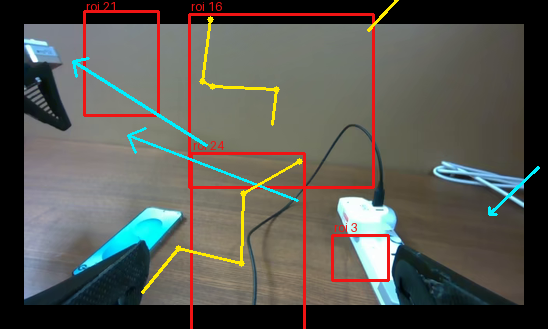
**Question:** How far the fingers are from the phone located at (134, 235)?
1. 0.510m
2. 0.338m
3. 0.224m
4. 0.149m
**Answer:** 2

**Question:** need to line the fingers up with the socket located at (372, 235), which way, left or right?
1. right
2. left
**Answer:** 1

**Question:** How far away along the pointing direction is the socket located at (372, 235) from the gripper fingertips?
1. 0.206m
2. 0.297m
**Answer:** 1

